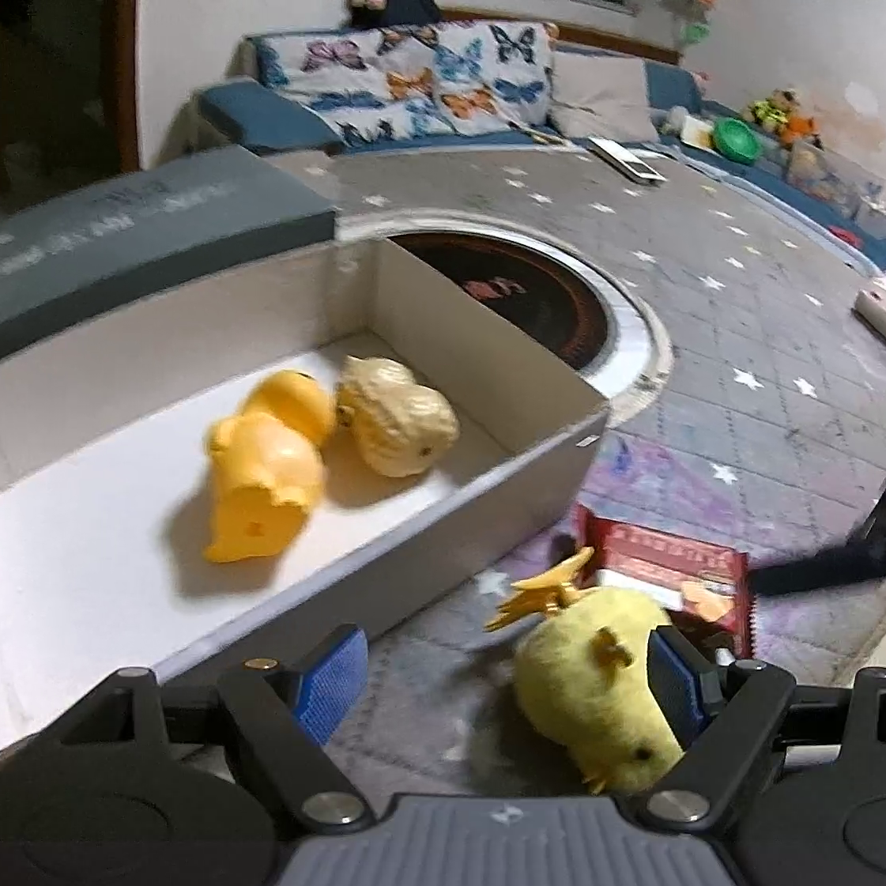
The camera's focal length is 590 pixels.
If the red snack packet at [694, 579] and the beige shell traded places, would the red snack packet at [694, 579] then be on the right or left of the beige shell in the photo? Left
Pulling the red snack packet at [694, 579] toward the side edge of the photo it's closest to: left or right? Right
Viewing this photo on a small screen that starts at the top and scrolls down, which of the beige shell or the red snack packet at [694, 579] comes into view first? The beige shell
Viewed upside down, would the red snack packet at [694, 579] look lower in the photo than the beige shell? No
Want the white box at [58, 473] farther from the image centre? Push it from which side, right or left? Right
